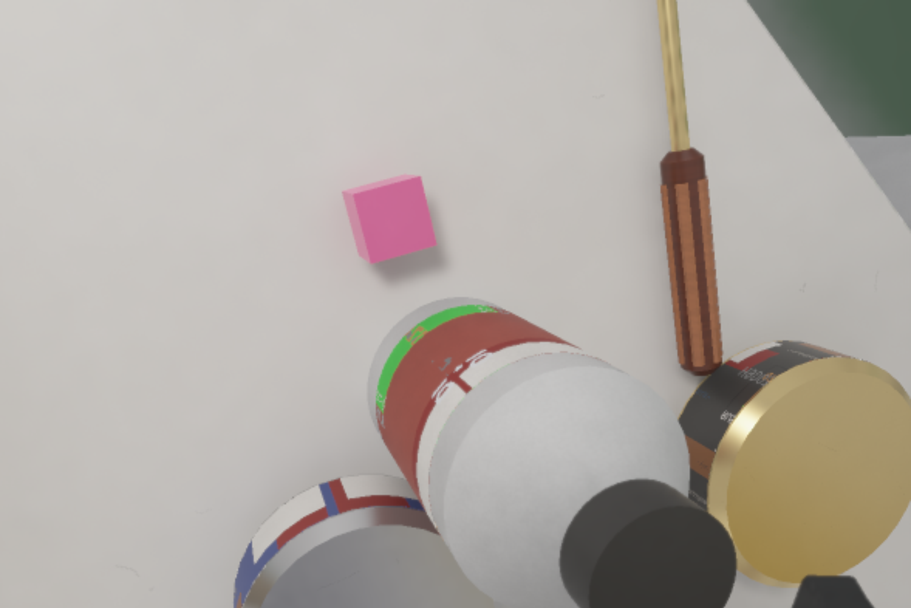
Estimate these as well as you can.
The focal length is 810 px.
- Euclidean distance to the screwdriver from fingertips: 21.1cm
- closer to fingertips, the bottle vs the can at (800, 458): the bottle
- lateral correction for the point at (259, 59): left
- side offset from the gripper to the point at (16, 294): left 10.6cm
